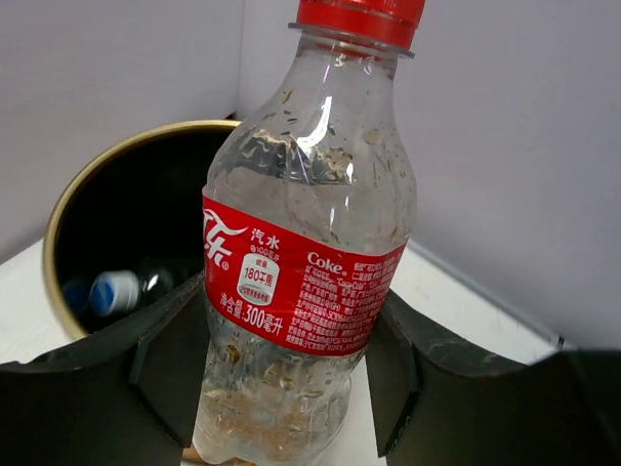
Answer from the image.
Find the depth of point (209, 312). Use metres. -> 0.127
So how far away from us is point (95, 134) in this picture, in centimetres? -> 51.2
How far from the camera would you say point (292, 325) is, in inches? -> 4.0
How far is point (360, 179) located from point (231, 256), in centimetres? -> 3.8
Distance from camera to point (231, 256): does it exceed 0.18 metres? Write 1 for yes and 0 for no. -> 0
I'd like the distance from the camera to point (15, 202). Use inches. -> 18.4
